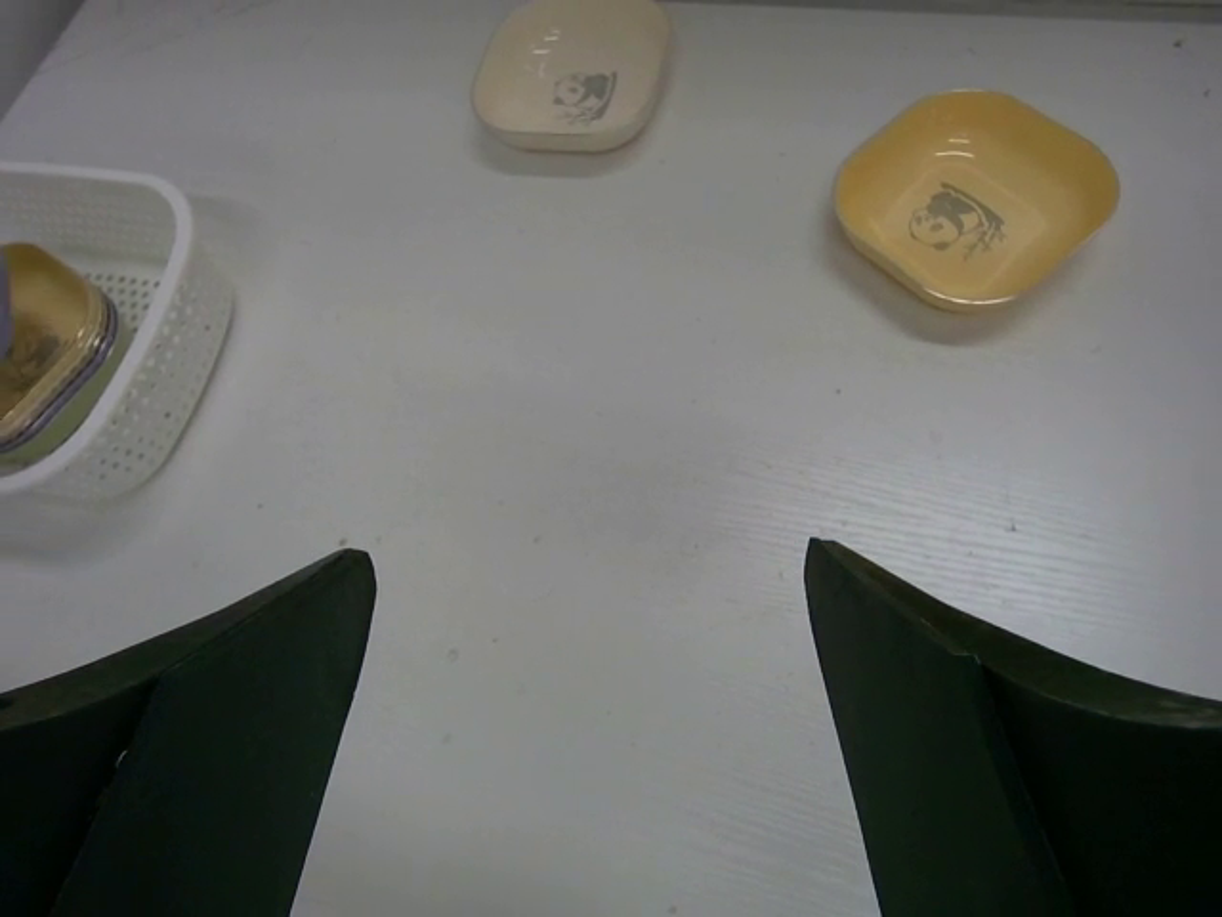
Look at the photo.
Question: Estimate the beige plate at [974, 191]'s real width, not how big it looks in the image.
Answer: 14.1 centimeters, roughly.

Question: What's the distance from my viewpoint to the beige plate at [974, 191]?
Answer: Maybe 48.4 centimeters.

Question: Can you estimate how far the beige plate at [974, 191] is from the white perforated plastic bin at [121, 228]?
Answer: Close to 59.6 centimeters.

Question: Give me the range from the camera to the white perforated plastic bin.
Answer: 54.4 centimeters from the camera.

